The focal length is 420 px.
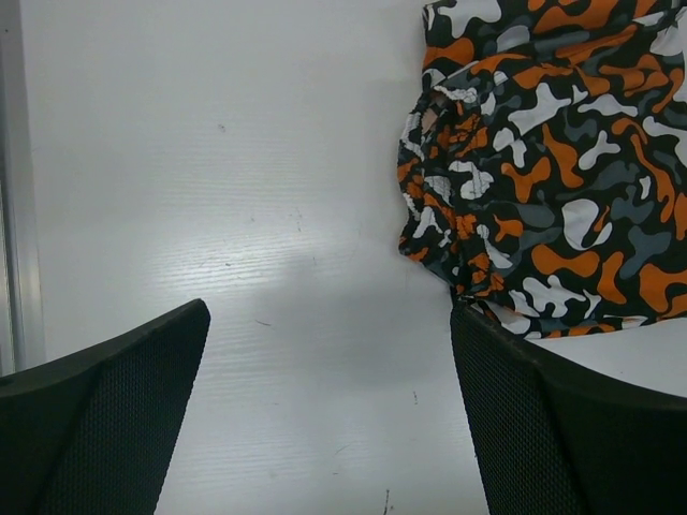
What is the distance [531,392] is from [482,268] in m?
0.263

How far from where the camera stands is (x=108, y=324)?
1.129 feet

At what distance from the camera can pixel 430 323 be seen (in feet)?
1.222

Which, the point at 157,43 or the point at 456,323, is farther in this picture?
the point at 157,43

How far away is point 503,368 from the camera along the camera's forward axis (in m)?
0.098

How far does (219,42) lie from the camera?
0.360m

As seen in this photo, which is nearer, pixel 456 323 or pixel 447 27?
pixel 456 323

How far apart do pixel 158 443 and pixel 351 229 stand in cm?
27.4

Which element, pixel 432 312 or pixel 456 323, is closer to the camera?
pixel 456 323

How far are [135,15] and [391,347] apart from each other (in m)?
0.358

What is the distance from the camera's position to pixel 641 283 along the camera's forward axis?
35.7 cm

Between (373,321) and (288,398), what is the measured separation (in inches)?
3.84

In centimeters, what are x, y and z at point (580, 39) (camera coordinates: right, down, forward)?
(20.1, -18.9, 35.4)

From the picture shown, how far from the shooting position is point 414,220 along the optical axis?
1.129 ft

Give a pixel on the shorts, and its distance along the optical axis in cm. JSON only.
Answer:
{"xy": [558, 161], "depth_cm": 35.0}

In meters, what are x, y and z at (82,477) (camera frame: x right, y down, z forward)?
(-0.050, 0.041, 0.079)

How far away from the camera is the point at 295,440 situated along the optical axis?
14.05 inches

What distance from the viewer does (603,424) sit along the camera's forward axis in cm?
6.1
